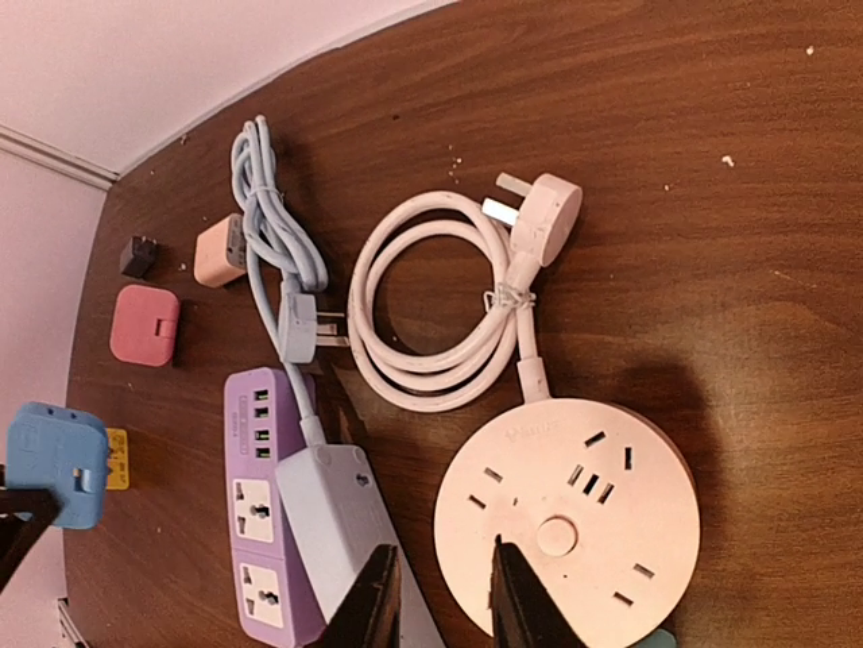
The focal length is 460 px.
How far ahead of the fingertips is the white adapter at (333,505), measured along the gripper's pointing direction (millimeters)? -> 74 millimeters
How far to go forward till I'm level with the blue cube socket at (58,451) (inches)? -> 2.4 inches
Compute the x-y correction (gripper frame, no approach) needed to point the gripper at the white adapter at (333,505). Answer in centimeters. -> 4.7 centimeters to the left, 5.9 centimeters down
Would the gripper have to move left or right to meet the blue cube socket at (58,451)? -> left
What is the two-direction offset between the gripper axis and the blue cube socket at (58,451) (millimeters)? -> 188 millimeters to the left, 37 millimeters down
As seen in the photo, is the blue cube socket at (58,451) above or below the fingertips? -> above
